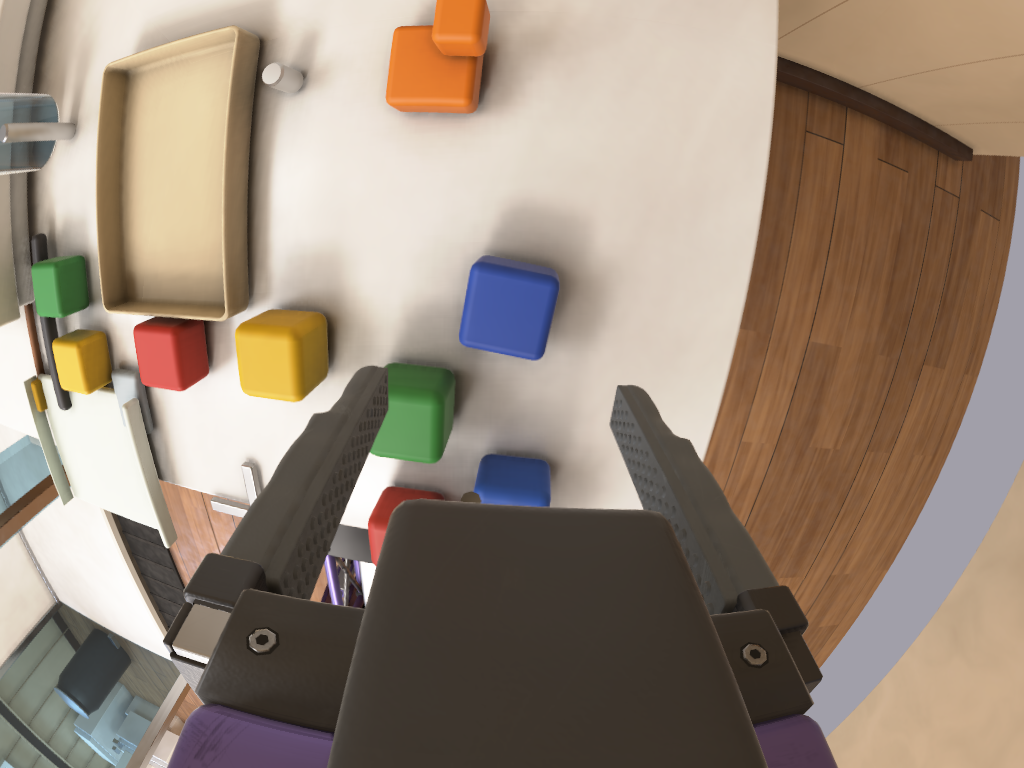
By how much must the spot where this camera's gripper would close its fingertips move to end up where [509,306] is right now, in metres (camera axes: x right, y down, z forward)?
(0.002, -0.046, 0.086)

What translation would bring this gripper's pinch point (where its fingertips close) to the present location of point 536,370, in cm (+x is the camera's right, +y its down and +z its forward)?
(2.0, -1.3, 14.1)

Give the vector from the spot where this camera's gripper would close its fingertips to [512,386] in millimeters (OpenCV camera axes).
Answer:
(4, -3, 146)

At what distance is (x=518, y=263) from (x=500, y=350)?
0.171 feet

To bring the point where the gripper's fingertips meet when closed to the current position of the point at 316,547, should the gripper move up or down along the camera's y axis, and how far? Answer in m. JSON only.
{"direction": "down", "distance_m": 0.031}

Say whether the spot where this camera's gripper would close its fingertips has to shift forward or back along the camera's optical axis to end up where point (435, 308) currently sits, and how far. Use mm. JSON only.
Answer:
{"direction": "forward", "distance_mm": 129}

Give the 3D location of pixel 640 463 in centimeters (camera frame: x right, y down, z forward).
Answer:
(3.8, 2.3, 13.5)

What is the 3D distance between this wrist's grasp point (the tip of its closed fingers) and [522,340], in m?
0.097

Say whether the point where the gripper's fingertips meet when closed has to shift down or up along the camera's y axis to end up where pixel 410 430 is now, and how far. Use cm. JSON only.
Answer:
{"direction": "down", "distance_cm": 2.3}

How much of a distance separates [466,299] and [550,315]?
0.047 m

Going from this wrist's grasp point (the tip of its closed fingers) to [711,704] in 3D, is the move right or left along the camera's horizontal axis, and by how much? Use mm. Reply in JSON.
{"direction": "right", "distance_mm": 19}

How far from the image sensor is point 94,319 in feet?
1.030

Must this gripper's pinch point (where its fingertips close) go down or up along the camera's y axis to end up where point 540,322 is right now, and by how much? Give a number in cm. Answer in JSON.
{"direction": "up", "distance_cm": 3.8}

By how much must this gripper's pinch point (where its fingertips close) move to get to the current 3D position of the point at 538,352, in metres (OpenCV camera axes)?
(0.018, -0.022, 0.095)

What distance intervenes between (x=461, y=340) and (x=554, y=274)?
0.210 feet

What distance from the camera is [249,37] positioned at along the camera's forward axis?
21.6 centimetres

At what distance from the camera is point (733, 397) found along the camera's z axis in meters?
1.242

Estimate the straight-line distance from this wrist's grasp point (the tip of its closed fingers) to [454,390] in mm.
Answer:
144

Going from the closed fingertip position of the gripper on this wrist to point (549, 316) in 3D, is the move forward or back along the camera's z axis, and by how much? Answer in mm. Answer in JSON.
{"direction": "forward", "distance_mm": 88}

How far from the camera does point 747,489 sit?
1.354 meters
